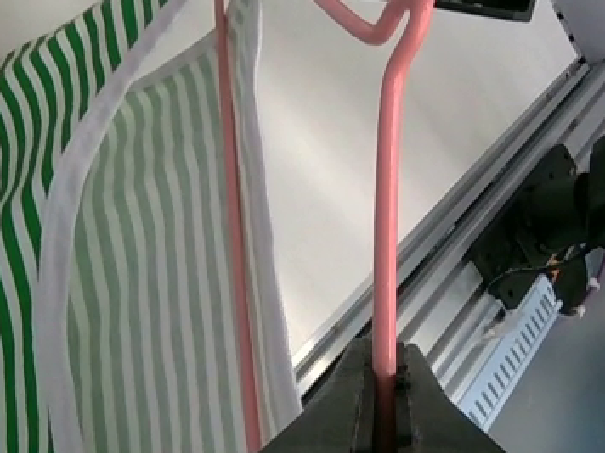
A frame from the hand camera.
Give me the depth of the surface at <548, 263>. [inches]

23.4 in.

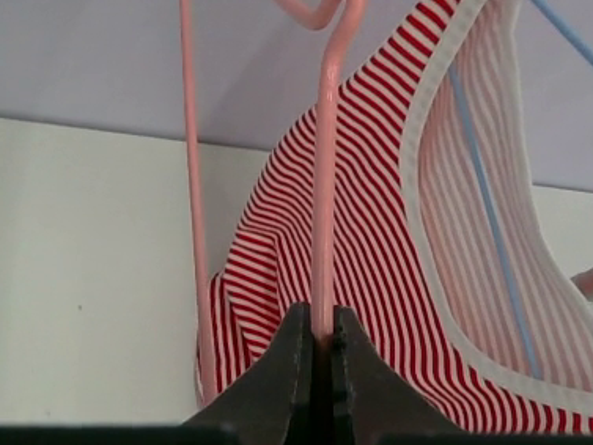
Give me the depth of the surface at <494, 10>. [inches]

12.6 in.

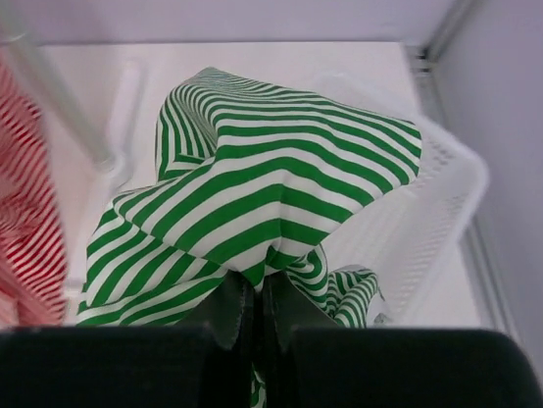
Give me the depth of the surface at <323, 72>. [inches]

20.6 in.

